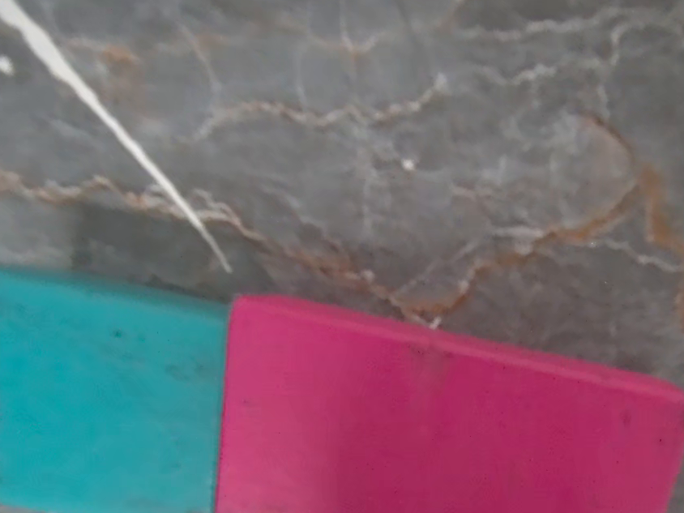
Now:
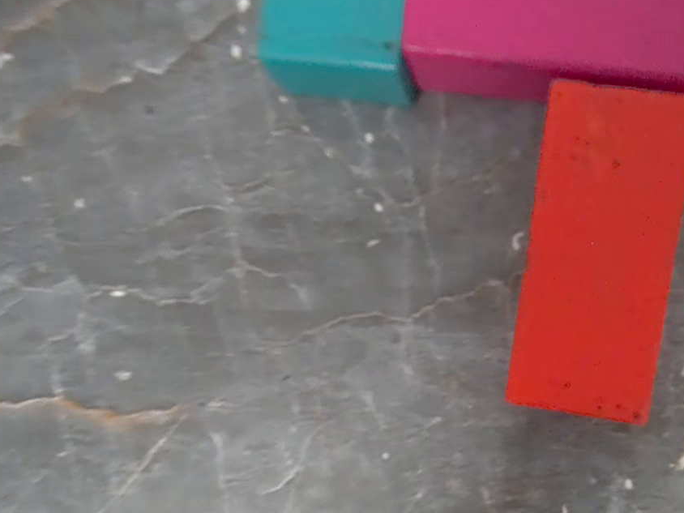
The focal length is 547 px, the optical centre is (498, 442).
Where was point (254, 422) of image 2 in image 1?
out of view
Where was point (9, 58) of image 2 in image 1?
out of view
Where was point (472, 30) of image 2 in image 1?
[323, 506]
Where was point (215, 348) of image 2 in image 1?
out of view
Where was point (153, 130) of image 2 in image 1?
out of view
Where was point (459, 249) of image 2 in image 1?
out of view
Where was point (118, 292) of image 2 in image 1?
out of view
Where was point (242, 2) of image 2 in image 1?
out of view
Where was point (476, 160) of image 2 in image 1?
out of view
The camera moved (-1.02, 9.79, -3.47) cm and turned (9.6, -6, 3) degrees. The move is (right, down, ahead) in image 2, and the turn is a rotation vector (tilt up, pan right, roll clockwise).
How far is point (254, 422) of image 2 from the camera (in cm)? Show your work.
In image 1: out of view, so can't triangulate
Depth ≈ 13.4 cm
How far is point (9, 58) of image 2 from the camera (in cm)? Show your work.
In image 1: out of view, so can't triangulate
Depth ≈ 13.2 cm
